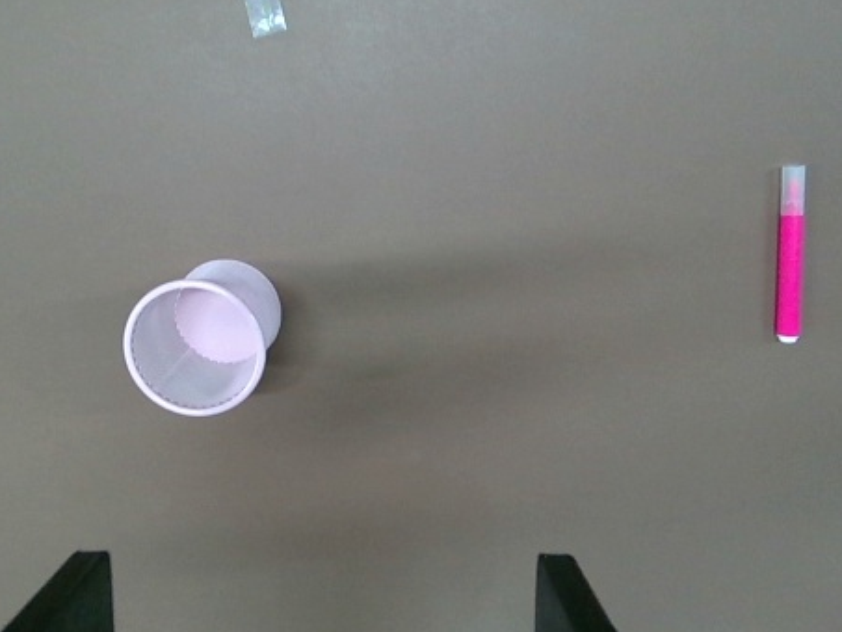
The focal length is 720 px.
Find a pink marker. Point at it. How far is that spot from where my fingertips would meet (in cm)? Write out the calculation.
Where the fingertips would meet: pixel (326, 570), depth ~ 16.4 cm
Pink marker: pixel (789, 270), depth ~ 52.2 cm
Forward = object depth - fingertip depth = 52.2 - 16.4 = 35.8 cm
Right of the fingertips ~ 31.5 cm
Down from the fingertips ~ -8.2 cm
Total distance = sqrt(forward**2 + right**2 + down**2) = sqrt(35.8**2 + 31.5**2 + (-8.2)**2) = 48.4 cm
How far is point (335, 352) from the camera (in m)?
0.55
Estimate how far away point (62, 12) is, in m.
0.50
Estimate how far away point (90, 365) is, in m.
0.56
